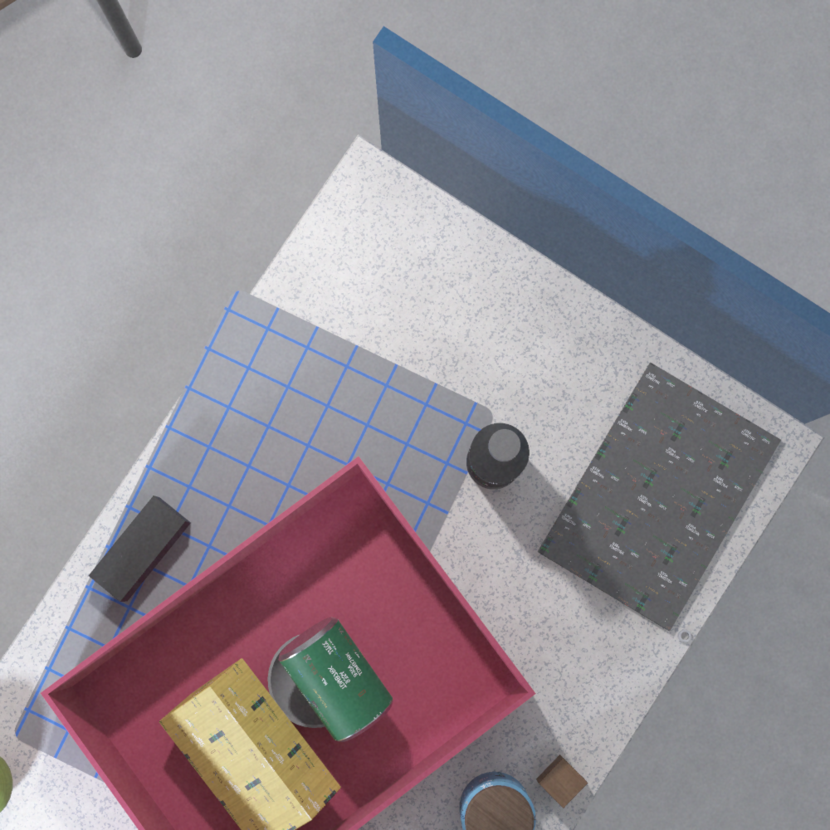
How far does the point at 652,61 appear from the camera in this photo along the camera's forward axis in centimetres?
263.1

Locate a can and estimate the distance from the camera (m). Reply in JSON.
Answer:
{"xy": [336, 680], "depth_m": 1.663}

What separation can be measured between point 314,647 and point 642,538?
383 mm

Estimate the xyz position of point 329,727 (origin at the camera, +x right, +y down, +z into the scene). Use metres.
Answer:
(-0.087, 0.320, 1.682)

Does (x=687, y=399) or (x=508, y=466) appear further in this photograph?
(x=687, y=399)

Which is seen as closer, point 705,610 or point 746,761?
point 705,610

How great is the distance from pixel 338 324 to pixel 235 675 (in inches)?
15.79

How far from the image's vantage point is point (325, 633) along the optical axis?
1667 mm

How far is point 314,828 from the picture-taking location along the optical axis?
1756 millimetres

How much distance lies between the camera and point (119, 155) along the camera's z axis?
103.03 inches

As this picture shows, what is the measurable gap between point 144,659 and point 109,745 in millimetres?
98

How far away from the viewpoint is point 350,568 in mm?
1784

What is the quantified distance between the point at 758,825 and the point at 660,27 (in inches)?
49.73

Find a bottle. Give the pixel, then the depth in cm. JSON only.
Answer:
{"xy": [497, 456], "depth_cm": 156.8}

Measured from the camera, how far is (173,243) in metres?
2.603

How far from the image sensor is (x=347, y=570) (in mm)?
1784

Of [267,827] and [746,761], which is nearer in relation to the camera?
[267,827]

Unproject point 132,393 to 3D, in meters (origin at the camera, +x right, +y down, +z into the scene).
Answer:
(-0.444, -0.035, 2.579)

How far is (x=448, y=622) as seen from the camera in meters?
1.778
